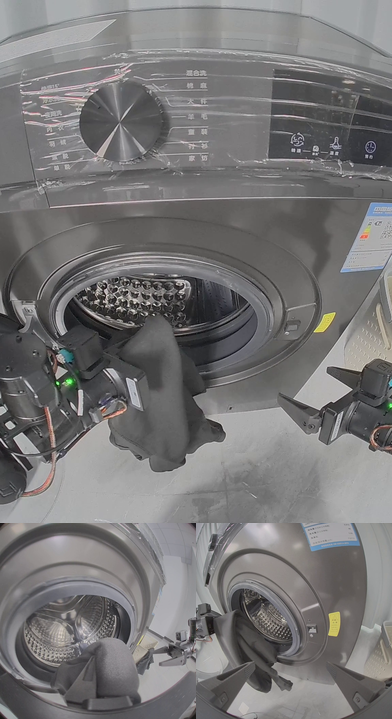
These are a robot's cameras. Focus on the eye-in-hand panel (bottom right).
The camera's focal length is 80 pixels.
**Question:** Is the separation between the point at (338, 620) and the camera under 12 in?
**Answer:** yes

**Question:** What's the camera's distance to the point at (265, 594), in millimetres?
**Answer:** ~153 mm

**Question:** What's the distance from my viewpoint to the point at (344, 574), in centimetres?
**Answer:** ~8 cm

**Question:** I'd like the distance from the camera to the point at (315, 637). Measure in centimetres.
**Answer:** ~18 cm

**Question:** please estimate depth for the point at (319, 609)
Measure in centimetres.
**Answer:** ~13 cm

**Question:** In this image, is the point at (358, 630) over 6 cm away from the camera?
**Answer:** yes

